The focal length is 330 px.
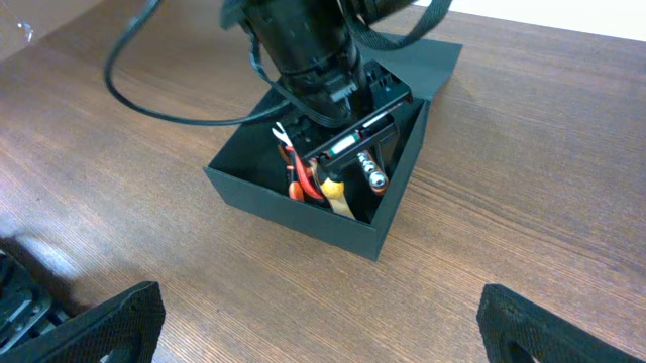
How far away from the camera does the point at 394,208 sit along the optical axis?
1.232 ft

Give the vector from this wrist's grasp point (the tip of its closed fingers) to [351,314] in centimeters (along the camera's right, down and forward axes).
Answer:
(3.2, 10.1, 23.6)

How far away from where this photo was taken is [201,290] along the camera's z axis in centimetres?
36.5

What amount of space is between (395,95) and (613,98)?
401 mm

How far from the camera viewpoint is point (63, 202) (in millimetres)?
467

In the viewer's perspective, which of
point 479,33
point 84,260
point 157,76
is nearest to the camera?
point 84,260

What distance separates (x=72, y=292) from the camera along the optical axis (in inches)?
15.05

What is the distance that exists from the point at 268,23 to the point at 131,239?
0.348 metres

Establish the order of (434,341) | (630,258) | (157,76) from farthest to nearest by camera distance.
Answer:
1. (157,76)
2. (630,258)
3. (434,341)

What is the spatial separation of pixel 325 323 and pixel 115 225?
0.307 metres

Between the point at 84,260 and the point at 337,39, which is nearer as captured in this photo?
the point at 337,39

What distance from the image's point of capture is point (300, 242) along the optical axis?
383 mm

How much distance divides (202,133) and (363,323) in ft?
1.199

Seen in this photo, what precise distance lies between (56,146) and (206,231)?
1.133 ft

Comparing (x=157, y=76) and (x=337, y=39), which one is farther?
(x=157, y=76)

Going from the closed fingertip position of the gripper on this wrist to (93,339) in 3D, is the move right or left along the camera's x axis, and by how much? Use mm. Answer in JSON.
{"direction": "left", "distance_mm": 47}

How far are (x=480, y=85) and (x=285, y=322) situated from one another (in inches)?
17.22

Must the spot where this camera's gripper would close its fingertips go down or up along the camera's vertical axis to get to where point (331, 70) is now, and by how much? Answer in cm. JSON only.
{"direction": "up", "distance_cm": 11.0}

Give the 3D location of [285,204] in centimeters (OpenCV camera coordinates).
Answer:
(-3.6, 2.5, 33.8)

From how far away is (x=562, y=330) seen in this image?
0.066 metres

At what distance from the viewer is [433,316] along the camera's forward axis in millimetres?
320

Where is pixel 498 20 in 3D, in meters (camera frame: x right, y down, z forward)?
(0.324, -0.291, 0.591)

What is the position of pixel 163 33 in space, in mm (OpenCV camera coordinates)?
(-347, -324, 718)

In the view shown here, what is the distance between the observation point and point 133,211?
1.448ft

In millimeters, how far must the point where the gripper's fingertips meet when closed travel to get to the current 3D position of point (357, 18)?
188

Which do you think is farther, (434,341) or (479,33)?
(479,33)

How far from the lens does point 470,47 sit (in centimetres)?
55.4
